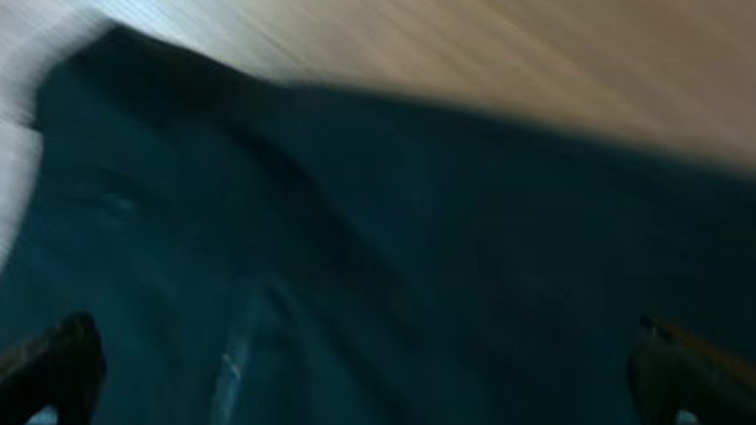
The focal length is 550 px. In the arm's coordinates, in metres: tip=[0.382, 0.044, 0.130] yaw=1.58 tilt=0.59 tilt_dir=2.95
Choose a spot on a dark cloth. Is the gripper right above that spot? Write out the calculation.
Dark cloth: pixel (367, 267)
Spot straight below the gripper: (323, 266)
Gap right in the image ≈ 0.019 m
Gap up in the image ≈ 0.000 m
Image right, in the arm's axes = (cos(yaw), sin(yaw)) = (cos(1.58), sin(1.58)) = (-0.009, 1.000)
Image up, in the arm's axes = (-sin(yaw), cos(yaw)) = (-1.000, -0.009)
Move = gap right · image right + gap up · image up = 0.019 · (-0.009, 1.000) + 0.000 · (-1.000, -0.009) = (0.000, 0.019) m
Target = tip + move = (0.382, 0.044) + (0.000, 0.019) = (0.382, 0.063) m
Distance to move = √(0.000² + 0.019²) = 0.019 m
Lined up (within 0.02 m)? 0.019 < 0.02, so yes
